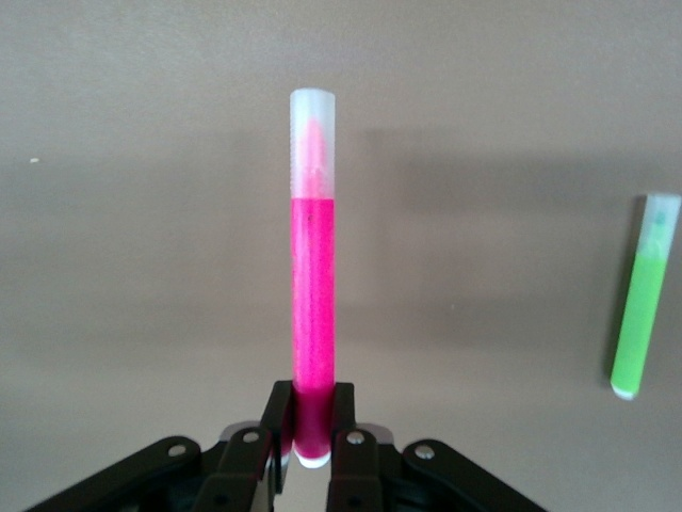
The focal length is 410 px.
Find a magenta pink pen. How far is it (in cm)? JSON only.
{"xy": [311, 289], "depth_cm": 13.9}
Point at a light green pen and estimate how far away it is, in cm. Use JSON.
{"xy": [639, 302], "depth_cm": 24.6}
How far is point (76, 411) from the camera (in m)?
0.307
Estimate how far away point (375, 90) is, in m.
0.221
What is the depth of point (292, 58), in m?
0.218
